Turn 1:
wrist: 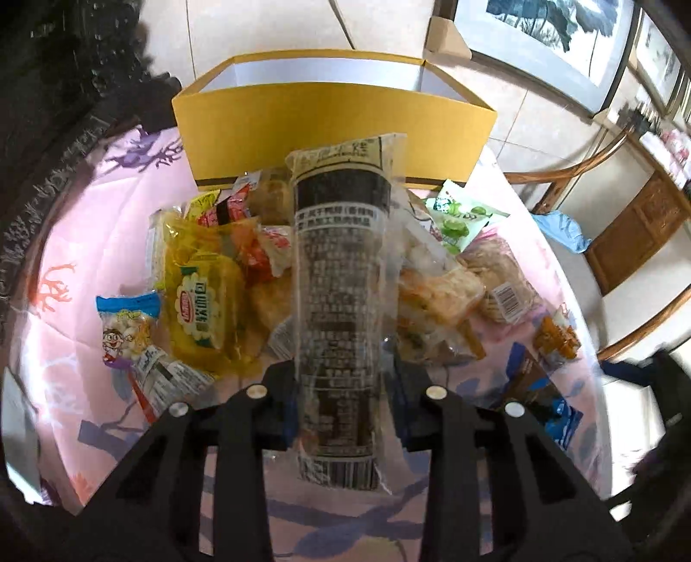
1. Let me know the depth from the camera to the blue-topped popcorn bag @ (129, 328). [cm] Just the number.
15.2
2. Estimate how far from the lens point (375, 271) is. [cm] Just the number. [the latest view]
8.5
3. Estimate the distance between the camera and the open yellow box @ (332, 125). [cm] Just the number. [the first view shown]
22.0
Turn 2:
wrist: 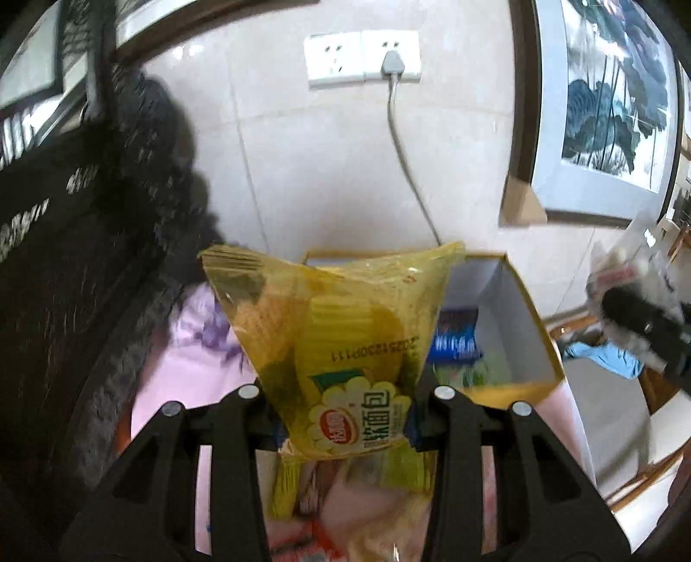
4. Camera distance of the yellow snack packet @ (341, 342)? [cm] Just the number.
6.7
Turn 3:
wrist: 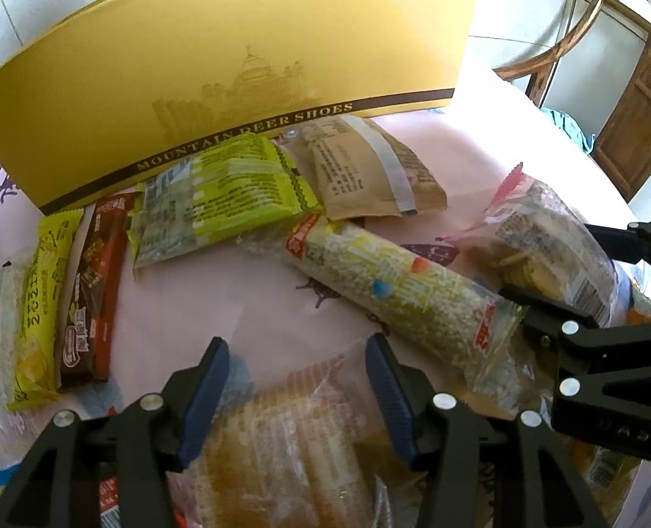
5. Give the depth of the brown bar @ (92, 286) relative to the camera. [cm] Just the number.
12.4
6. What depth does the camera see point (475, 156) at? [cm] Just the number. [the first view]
25.4
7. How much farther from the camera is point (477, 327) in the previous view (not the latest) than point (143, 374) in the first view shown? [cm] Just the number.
27.1
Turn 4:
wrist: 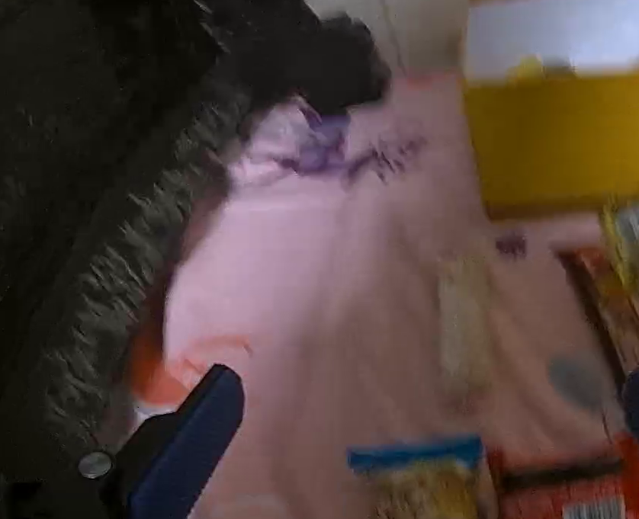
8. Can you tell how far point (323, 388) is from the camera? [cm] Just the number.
29.6
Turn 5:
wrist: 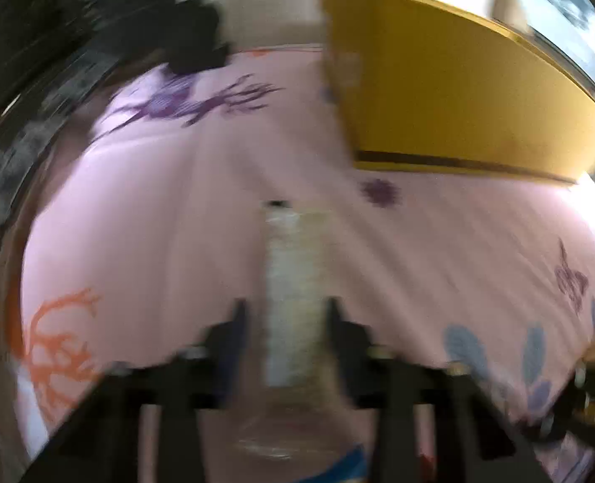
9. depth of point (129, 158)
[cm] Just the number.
19.0
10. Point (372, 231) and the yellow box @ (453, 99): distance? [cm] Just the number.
9.8
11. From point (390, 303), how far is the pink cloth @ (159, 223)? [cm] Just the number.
14.9
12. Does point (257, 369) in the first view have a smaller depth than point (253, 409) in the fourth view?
Yes.
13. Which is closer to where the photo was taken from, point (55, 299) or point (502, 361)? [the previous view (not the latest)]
point (502, 361)
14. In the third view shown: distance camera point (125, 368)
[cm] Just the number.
11.7
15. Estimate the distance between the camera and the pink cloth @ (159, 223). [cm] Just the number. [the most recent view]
15.3
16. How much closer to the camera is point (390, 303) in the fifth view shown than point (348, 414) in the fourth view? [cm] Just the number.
14.8
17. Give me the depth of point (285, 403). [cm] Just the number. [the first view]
7.6
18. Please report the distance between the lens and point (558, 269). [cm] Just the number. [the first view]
25.2
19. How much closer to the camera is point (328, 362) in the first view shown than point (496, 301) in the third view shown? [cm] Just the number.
3.2
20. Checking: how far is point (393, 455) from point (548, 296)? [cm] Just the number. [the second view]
63.5
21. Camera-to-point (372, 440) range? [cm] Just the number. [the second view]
8.2
